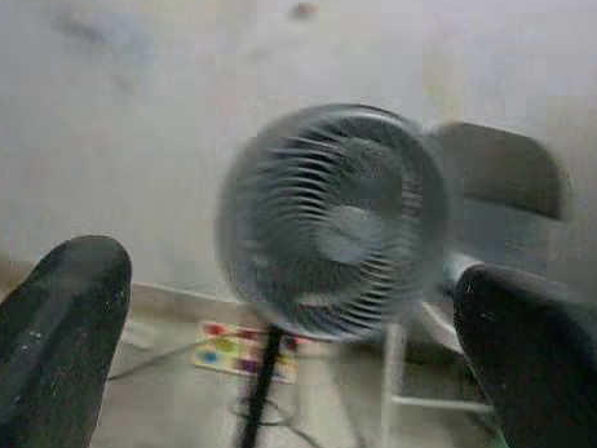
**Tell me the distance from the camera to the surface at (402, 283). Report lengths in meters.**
Approximately 0.61 metres.

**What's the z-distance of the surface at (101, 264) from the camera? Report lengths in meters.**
It's 0.08 metres away.

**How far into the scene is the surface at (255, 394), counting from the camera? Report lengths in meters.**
Its depth is about 0.76 metres.

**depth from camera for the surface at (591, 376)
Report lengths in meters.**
Roughly 0.07 metres.

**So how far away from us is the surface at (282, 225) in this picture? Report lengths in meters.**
0.56 metres.

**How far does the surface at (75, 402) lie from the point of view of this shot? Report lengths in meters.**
The depth is 0.07 metres.

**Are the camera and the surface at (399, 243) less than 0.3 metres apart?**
No.

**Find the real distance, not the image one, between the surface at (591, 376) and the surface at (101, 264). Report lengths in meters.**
The distance is about 0.07 metres.

